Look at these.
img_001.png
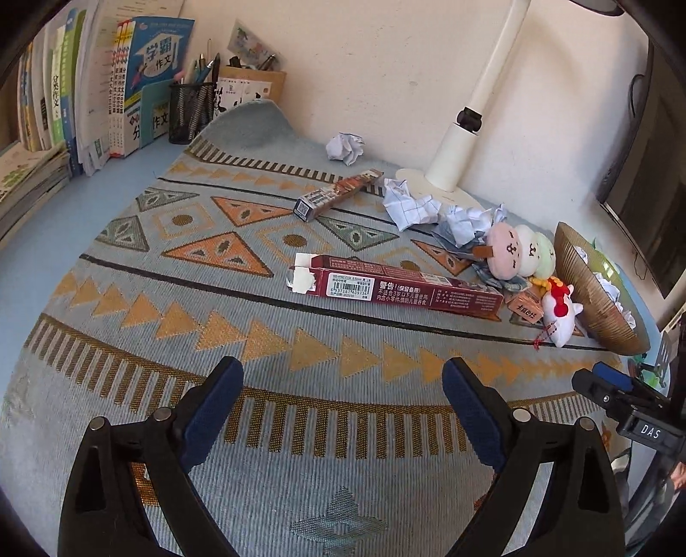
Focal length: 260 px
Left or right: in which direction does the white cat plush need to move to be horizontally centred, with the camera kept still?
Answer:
Left
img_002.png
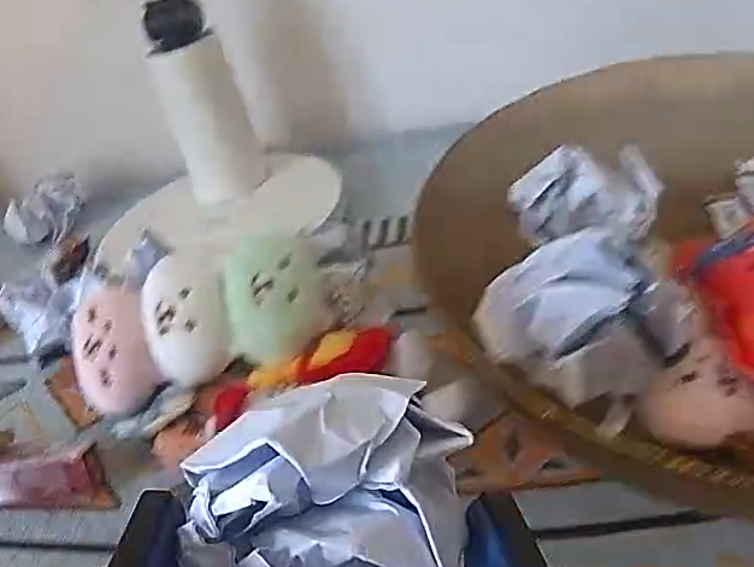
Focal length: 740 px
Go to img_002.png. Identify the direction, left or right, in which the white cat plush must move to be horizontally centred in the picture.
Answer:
Right
